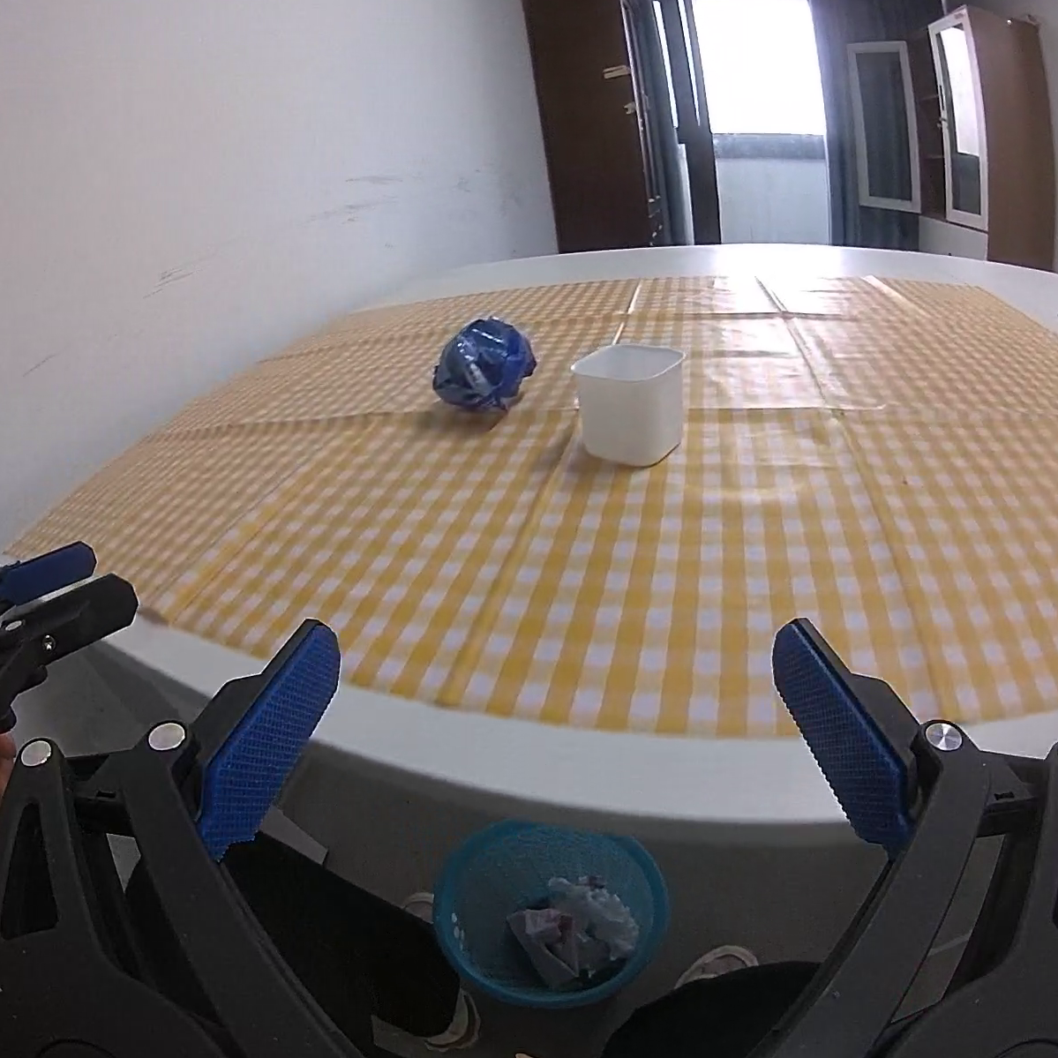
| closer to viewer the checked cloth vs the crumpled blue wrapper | The checked cloth |
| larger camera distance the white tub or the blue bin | The blue bin |
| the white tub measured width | 6.6 centimeters |
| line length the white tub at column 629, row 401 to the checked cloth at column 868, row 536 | 15.1 centimeters |
